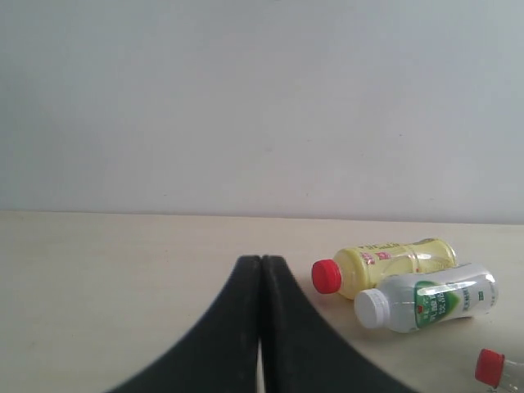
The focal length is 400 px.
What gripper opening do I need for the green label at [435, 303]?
Roughly 41 mm.
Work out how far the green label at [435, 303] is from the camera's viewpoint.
Roughly 446 mm.
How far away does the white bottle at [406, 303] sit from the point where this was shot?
Roughly 436 mm.
